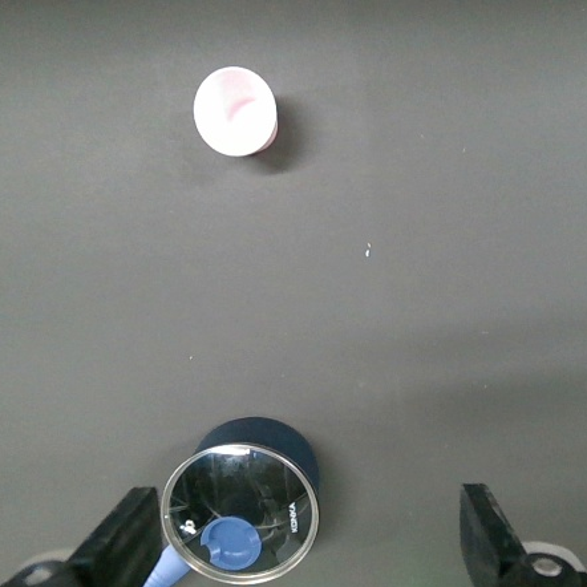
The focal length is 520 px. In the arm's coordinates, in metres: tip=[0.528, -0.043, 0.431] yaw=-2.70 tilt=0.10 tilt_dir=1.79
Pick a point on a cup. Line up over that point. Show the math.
Cup: pixel (235, 109)
Spot straight below the gripper: (343, 307)
Offset right in the picture ≈ -0.100 m
Offset up in the picture ≈ 0.208 m
Picture right, in the arm's axes = (cos(yaw), sin(yaw)) = (cos(-2.70), sin(-2.70)) = (-0.904, -0.427)
Picture up, in the arm's axes = (-sin(yaw), cos(yaw)) = (0.427, -0.904)
Move = offset right * picture right + offset up * picture up = -0.100 * (-0.904, -0.427) + 0.208 * (0.427, -0.904) = (0.179, -0.145) m
Goal = tip + move = (0.528, -0.043) + (0.179, -0.145) = (0.707, -0.188) m
Length of the move = sqrt(0.179^2 + (-0.145)^2) = 0.230 m
Lined up before the move (within 0.02 m)? 0.230 >= 0.02, so no
